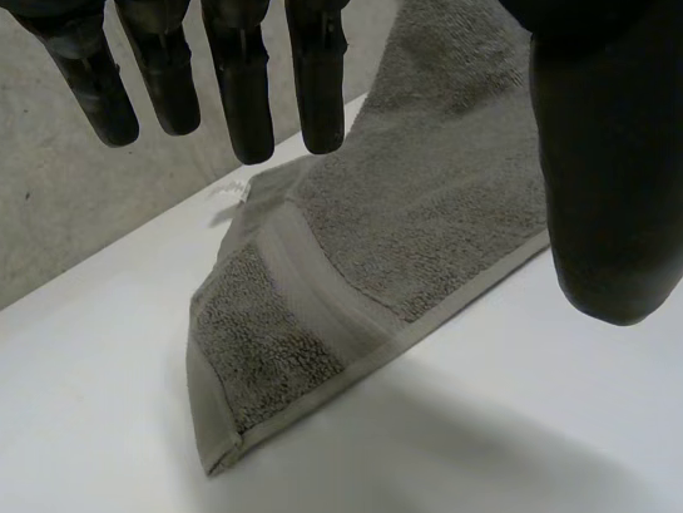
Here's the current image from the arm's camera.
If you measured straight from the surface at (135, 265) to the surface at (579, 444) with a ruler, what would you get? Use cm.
44.9 centimeters

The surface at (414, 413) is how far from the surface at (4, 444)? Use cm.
25.0 centimeters

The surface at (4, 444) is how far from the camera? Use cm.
27.4 centimeters

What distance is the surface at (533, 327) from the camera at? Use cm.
18.5 centimeters

